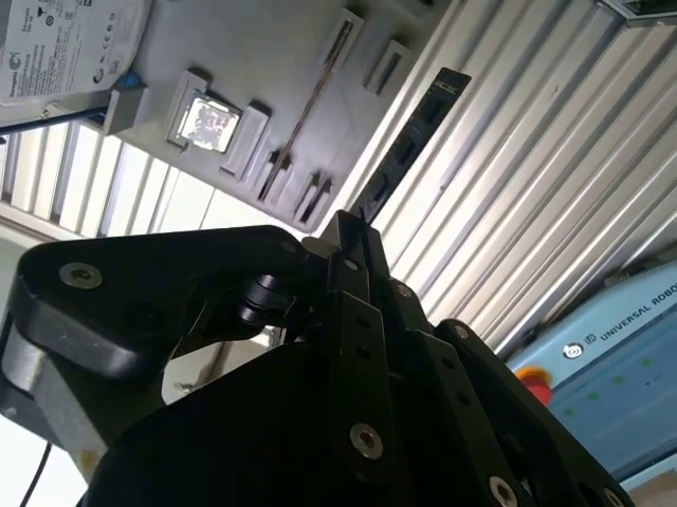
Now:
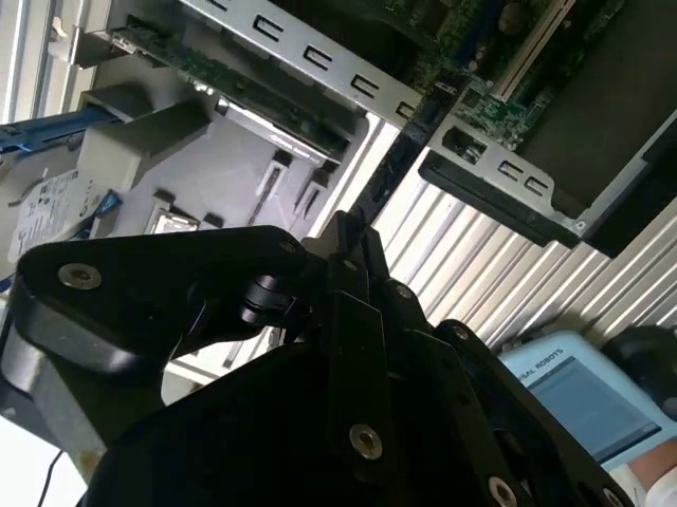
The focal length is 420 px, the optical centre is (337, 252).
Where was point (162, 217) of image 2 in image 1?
[196, 100]
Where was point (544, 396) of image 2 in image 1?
[658, 341]
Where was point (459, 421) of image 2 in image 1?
on the gripper
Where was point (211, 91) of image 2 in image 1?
out of view
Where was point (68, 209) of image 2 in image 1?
[79, 58]
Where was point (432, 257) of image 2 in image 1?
[529, 159]
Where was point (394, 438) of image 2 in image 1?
on the gripper
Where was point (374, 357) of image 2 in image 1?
on the gripper
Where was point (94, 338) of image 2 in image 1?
on the gripper
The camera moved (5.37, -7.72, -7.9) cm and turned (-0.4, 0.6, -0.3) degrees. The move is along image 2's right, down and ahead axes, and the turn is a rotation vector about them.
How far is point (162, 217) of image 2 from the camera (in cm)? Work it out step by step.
Match in image 1: (196, 100)
Lens distortion: small
Corrected for the turn = (196, 100) rotated by (0.4, -0.6, 0.3) degrees = (192, 95)
Disparity in y = 95 - 217 = -122 px
Pixels from centre = 95 - 252 = -157 px
Depth = (focal length × move down - pixels from centre × move ahead) / disparity = (420 × (-7.72) - (-157) × (-7.9)) / (-122) = (-3242.4 - 1240.3) / (-122) = -4482.7 / (-122) = 36.7 cm
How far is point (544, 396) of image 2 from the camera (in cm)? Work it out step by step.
Match in image 1: (658, 341)
Lens distortion: small
Corrected for the turn = (658, 341) rotated by (0.4, -0.6, 0.3) degrees = (650, 339)
Disparity in x = 650 - 544 = 106 px
Pixels from centre = 650 - 337 = 313 px
Depth = (focal length × move right - pixels from centre × move ahead) / disparity = (420 × 5.37 - 313 × (-7.9)) / 106 = (2255.4 - (-2472.7)) / 106 = 4728.1 / 106 = 44.6 cm
